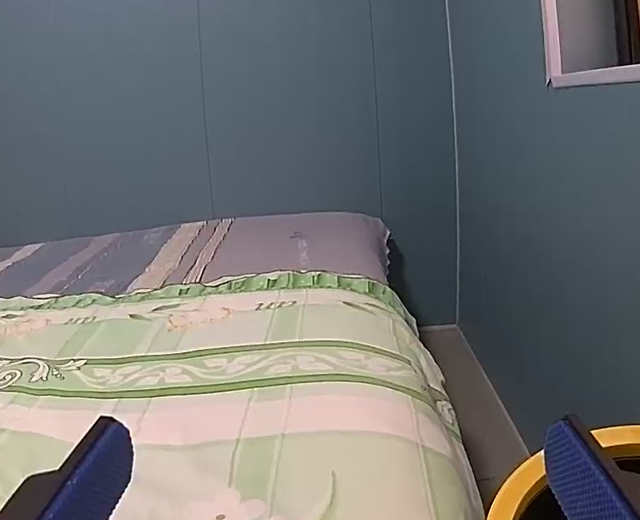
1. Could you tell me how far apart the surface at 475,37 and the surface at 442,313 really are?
1.01 metres
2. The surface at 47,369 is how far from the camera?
0.66 metres
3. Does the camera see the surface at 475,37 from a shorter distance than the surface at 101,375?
no
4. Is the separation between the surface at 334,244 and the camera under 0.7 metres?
no
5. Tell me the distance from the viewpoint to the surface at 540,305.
1.05 metres
